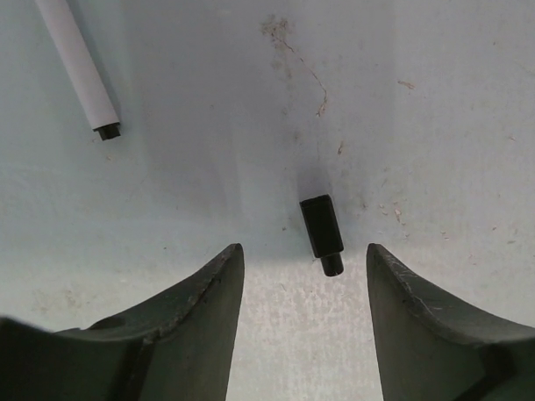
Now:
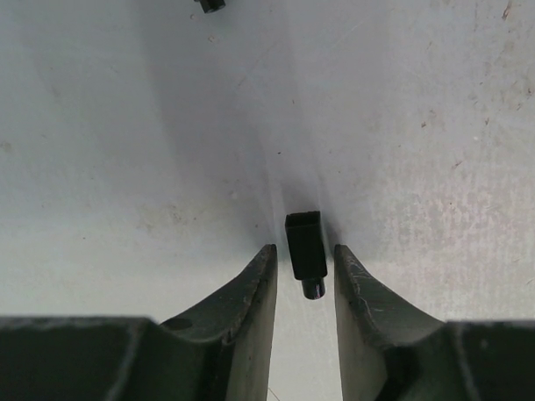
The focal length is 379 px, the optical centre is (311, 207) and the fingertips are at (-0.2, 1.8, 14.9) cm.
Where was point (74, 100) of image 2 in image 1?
out of view
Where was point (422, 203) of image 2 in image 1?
[287, 291]
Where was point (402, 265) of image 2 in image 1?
[274, 344]
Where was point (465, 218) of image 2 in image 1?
[324, 303]
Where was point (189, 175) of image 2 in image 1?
[84, 265]
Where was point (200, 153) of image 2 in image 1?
[95, 247]
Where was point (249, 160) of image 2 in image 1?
[139, 253]
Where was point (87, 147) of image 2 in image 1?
out of view
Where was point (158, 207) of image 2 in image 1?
[53, 291]
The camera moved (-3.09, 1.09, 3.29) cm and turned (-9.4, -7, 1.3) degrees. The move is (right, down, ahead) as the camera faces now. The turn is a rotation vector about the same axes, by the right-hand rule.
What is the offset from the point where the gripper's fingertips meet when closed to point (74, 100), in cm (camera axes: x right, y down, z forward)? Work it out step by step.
Match in image 1: out of view, so can't triangulate
Estimated depth ≈ 12.9 cm
Right of the camera = (x - centre x) * depth / focal length = (74 - 311) * 12.9 / 379 = -8.1 cm
Down from the camera = (y - centre y) * depth / focal length = (100 - 207) * 12.9 / 379 = -3.6 cm
From the fingertips = (right, down, depth) - fingertips = (-8.1, -3.6, 12.9) - (-0.2, 1.8, 14.9) = (-7.9, -5.4, -2.0) cm
Would closing now pinch that exact spot? no
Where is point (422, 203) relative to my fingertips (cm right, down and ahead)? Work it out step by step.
Match in image 1: (287, 291)
Lens distortion: small
With the camera's turn undone = (287, 291) rotated by (9.4, 7, -1.3) degrees = (335, 227)
Parallax in x = 335 - 422 = -87 px
Pixels from centre = 335 - 311 = 24 px
Depth = (focal length * move right - pixels from centre * move ahead) / parallax = (379 * (-3.09) - 24 * 3.29) / (-87) = (-1171.11 - 78.96) / (-87) = -1250.07 / (-87) = 14.4 cm
Right of the camera = (x - centre x) * depth / focal length = (422 - 311) * 14.4 / 379 = 4.2 cm
Down from the camera = (y - centre y) * depth / focal length = (203 - 207) * 14.4 / 379 = -0.2 cm
From the fingertips = (right, down, depth) - fingertips = (4.2, -0.2, 14.4) - (-0.2, 1.8, 14.9) = (4.4, -2.0, -0.5) cm
Would closing now pinch that exact spot? maybe
